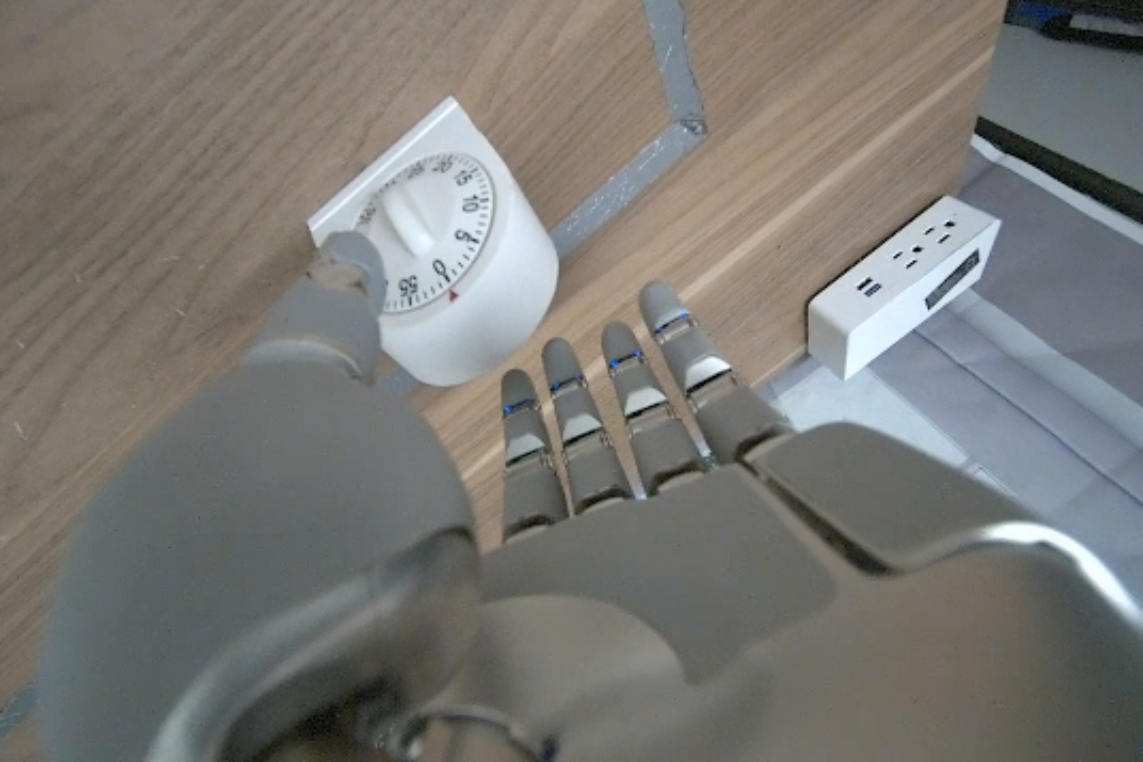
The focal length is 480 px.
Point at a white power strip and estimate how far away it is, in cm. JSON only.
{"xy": [913, 274], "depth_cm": 37.2}
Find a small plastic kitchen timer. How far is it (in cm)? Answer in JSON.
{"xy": [433, 201], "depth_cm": 16.6}
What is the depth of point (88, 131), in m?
0.155
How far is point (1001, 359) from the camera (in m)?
0.420
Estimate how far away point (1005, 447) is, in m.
0.393
